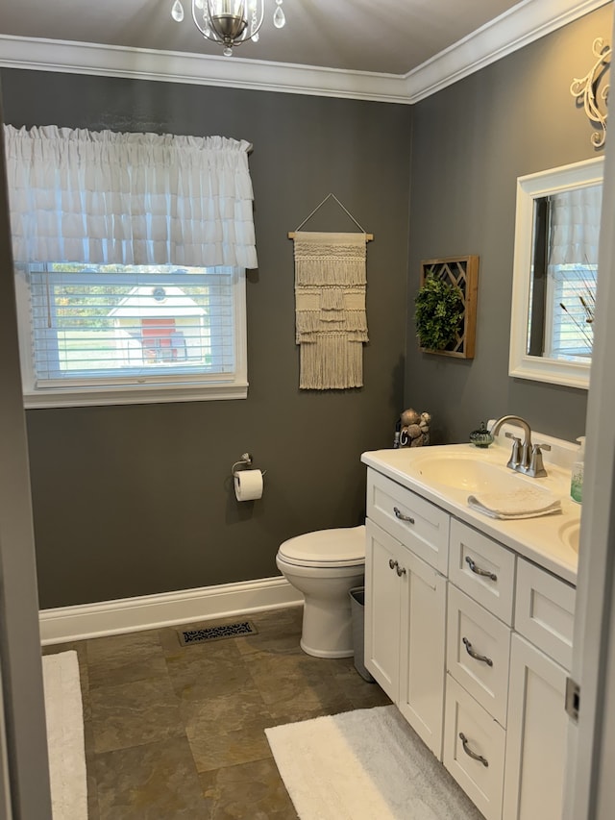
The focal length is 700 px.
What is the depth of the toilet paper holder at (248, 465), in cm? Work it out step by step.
Edges: (231, 471), (266, 471)
Actual size ≈ 16.7 cm
Size in pixels = 266 − 231 = 35 px
Depth = focal length × actual size / size in pixels = 700 × 16.7 / 35 = 334.0 cm
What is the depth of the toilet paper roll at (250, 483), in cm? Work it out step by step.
Edges: (248, 469), (248, 501)
Actual size ≈ 14.8 cm
Size in pixels = 501 − 469 = 32 px
Depth = focal length × actual size / size in pixels = 700 × 14.8 / 32 = 323.8 cm
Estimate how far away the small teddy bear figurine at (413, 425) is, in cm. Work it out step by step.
Edges: (412, 408), (412, 447)
Actual size ≈ 17.5 cm
Size in pixels = 447 − 408 = 39 px
Depth = focal length × actual size / size in pixels = 700 × 17.5 / 39 = 314.1 cm
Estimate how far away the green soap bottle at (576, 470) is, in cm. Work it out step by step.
Edges: (579, 437), (575, 502)
Actual size ≈ 19.3 cm
Size in pixels = √((579 − 575)² + (502 − 437)²) = 65 px
Depth = focal length × actual size / size in pixels = 700 × 19.3 / 65 = 207.8 cm
